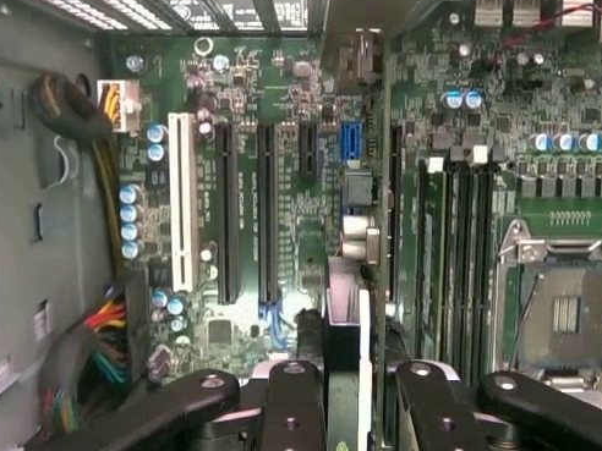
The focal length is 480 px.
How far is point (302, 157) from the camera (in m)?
0.23
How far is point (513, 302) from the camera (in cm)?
25.2
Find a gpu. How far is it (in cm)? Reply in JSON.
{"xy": [349, 329], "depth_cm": 12.3}
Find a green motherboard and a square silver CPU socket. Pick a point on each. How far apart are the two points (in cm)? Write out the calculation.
Green motherboard: at (301, 104), depth ≈ 24.0 cm
Square silver CPU socket: at (572, 307), depth ≈ 25.4 cm
Offset in the image plane ≈ 17.8 cm
Depth offset = 25.4 - 24.0 = 1.4 cm
Straight-line distance = sqrt(offset in the image plane^2 + depth offset^2) = sqrt(17.8^2 + 1.4^2) = 17.9 cm
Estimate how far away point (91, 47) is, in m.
0.23
